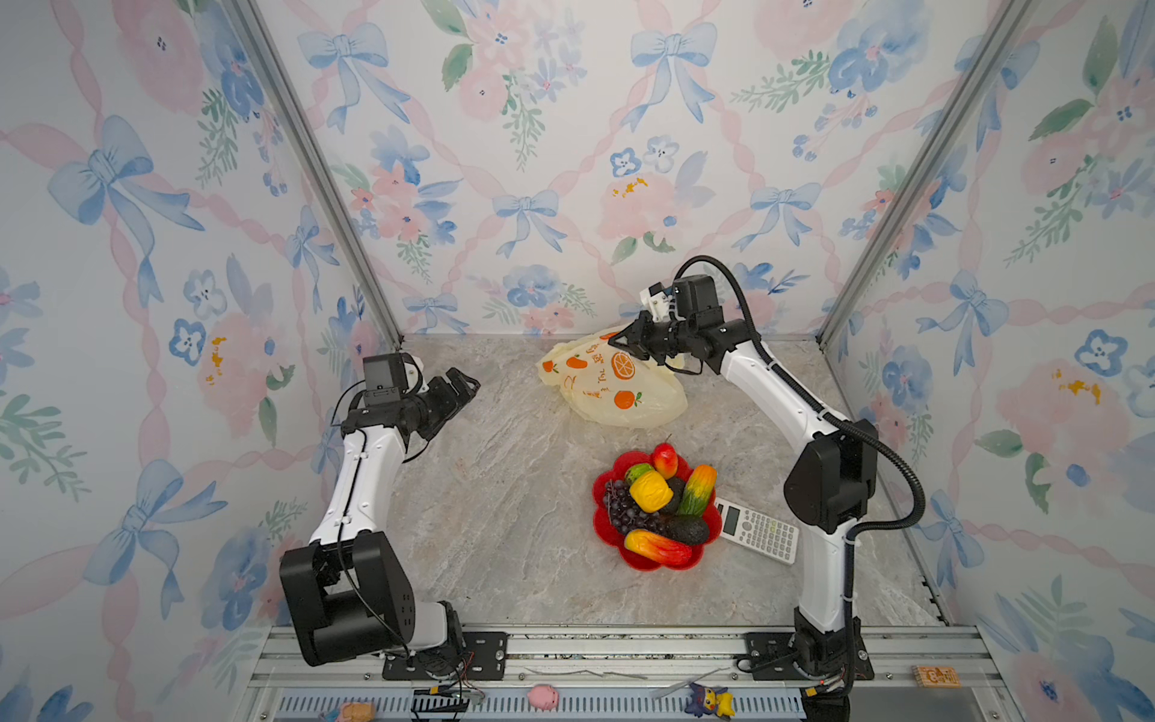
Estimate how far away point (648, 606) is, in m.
0.81
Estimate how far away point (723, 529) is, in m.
0.89
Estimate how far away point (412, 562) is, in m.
0.86
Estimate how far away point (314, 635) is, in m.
0.42
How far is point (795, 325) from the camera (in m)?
1.27
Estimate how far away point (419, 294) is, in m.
1.18
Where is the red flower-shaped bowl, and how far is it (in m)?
(603, 528), 0.866 m
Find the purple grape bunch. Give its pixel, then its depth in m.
(623, 511), 0.883 m
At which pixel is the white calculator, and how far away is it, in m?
(776, 539), 0.876 m
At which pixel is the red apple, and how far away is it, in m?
(666, 458), 0.917 m
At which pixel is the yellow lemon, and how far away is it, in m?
(651, 493), 0.833 m
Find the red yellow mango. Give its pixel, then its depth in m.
(651, 545), 0.810 m
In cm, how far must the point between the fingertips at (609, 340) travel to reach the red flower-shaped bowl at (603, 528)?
36.4
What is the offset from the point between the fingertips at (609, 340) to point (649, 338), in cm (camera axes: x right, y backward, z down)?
6.7, 8.3, 0.4
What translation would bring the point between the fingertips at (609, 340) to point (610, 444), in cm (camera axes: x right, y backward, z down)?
1.1, -15.4, 22.5
